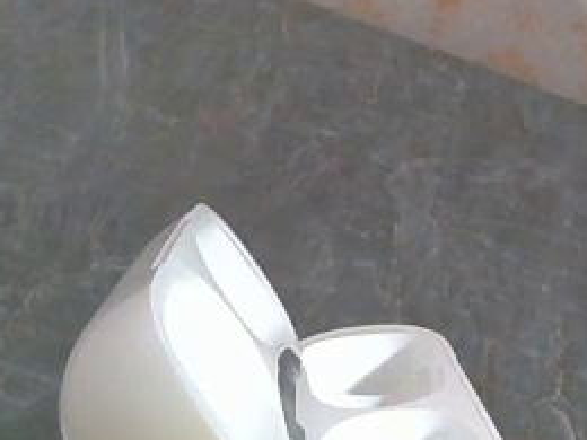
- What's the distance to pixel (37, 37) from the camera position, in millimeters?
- ~657 mm
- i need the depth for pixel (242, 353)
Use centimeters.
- ~7.7 cm
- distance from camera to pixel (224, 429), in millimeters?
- ~63 mm
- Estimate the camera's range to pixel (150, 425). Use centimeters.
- ~6.4 cm
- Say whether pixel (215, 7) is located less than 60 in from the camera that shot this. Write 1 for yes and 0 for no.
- 1
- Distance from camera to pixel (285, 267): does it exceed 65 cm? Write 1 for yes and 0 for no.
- 0
